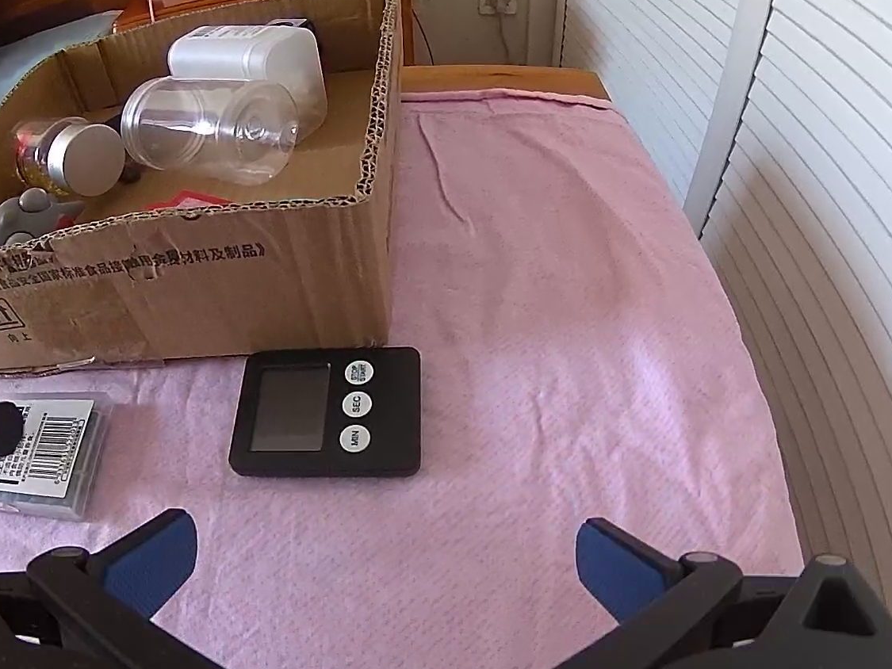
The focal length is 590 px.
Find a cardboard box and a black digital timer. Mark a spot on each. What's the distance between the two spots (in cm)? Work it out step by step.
Cardboard box: at (287, 265), depth ~ 19.3 cm
Black digital timer: at (313, 412), depth ~ 21.4 cm
Difference across the image ~ 5.0 cm
Depth difference = 21.4 - 19.3 = 2.1 cm
Distance = sqrt(difference across the image**2 + depth difference**2) = sqrt(5.0**2 + 2.1**2) = 5.4 cm
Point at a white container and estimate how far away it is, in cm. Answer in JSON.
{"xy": [282, 55], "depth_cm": 26.5}
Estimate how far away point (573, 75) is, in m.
0.374
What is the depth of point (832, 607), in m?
0.067
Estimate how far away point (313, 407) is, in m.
0.215
